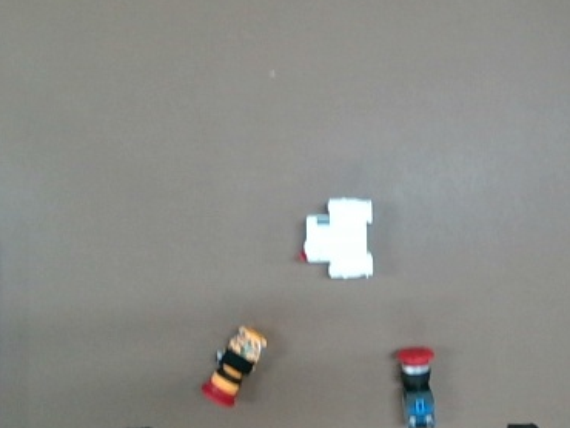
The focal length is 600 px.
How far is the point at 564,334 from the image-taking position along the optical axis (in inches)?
23.76

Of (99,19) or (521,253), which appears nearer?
(521,253)

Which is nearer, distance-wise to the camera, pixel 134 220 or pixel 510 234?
pixel 510 234

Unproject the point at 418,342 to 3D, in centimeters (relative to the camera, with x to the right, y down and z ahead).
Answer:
(14.2, 13.7, 62.0)

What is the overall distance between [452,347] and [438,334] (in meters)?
0.020

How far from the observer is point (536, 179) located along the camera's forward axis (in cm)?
61.0

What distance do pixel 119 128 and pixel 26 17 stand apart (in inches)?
5.97

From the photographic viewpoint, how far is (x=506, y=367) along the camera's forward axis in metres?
0.610

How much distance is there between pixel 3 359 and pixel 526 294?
1.816 ft

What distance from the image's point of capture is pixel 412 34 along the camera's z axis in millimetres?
627

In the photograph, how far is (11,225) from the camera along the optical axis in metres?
0.665

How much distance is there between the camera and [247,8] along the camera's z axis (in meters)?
0.645

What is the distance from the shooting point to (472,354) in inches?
24.16

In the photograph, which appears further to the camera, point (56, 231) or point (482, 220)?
point (56, 231)

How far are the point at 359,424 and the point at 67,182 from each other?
1.310 feet

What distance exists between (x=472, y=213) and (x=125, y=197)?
1.201ft

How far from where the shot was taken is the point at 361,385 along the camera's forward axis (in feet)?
2.052

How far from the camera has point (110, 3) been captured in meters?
0.659

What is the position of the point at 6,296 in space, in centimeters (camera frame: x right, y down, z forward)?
(-28.6, 8.6, 66.4)

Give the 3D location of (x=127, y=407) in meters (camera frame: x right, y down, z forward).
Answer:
(-0.163, 0.203, 0.650)

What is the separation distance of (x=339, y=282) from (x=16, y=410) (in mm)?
363
